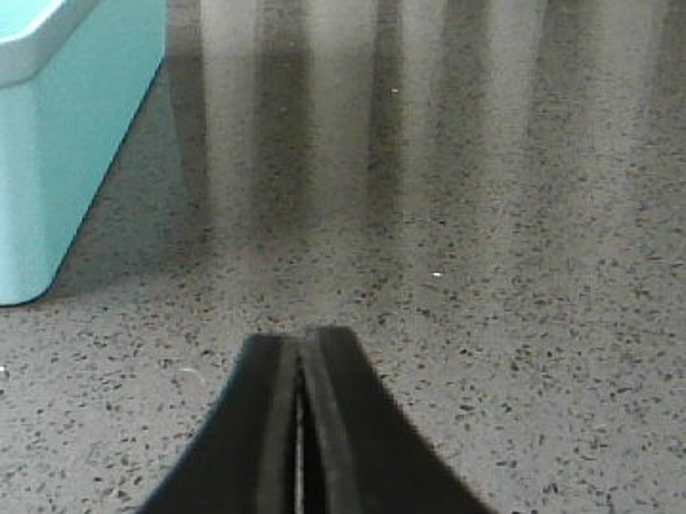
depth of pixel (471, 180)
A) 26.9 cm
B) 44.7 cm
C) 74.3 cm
B
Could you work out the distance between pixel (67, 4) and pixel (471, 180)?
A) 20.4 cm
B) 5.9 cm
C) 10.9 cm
A
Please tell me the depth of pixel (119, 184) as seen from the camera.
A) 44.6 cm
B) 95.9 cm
A
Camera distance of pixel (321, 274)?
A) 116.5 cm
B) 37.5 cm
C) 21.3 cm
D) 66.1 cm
B
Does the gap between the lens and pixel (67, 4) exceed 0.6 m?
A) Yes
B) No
B
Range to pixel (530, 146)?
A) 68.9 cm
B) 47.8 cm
B
